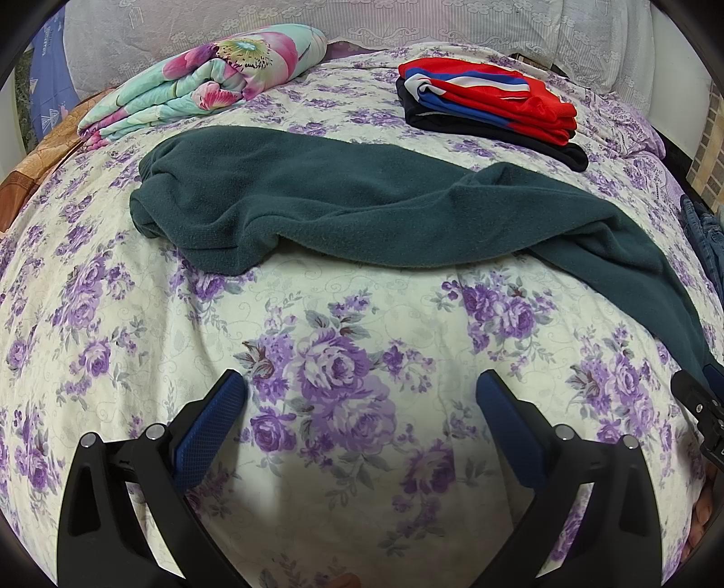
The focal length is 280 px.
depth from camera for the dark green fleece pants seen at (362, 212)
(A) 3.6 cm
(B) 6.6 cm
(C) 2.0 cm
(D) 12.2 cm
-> (D)
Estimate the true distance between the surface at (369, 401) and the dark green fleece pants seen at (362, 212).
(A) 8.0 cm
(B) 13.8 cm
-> (A)
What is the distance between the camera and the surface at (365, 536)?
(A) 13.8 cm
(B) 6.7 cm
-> (B)
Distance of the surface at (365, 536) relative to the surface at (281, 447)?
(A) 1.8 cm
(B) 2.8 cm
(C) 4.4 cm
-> (C)
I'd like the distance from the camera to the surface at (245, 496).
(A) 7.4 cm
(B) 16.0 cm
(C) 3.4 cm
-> (A)
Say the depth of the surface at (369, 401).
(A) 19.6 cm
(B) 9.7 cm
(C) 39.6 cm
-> (B)
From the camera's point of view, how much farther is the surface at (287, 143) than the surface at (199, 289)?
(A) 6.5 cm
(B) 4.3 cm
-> (B)
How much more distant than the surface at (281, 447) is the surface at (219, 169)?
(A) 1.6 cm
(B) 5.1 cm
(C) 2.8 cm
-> (B)
